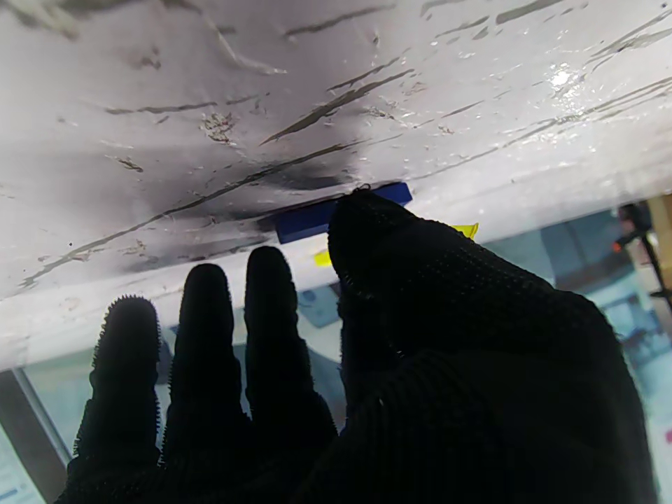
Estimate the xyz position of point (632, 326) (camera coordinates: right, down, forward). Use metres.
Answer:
(0.735, 0.185, 0.991)

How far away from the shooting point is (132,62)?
41mm

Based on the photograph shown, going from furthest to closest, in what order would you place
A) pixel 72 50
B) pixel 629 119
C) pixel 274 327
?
pixel 629 119
pixel 274 327
pixel 72 50

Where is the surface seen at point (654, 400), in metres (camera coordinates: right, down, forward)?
(0.771, 0.360, 0.968)

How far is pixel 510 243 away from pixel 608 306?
1.033 ft

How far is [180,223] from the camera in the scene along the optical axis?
83 millimetres

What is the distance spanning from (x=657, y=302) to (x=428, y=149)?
1295mm

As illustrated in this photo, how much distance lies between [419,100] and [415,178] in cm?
3.5

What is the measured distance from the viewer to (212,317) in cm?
10.5

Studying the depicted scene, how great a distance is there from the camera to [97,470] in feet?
0.275

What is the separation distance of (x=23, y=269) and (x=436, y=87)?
0.311 ft

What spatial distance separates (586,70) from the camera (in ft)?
0.276

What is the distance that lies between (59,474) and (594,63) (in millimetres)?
618

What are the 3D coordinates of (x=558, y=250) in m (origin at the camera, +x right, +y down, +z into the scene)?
(0.533, -0.004, 0.951)

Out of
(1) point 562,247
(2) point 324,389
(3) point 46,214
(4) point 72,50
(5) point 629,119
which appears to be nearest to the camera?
(4) point 72,50

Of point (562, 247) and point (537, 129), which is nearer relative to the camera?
point (537, 129)

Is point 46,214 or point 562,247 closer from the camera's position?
point 46,214

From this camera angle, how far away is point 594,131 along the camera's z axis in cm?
12.9

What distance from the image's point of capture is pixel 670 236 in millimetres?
1153

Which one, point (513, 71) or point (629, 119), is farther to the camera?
point (629, 119)

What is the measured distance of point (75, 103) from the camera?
44 millimetres

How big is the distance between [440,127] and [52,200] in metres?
0.071

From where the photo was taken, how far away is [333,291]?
0.699 m
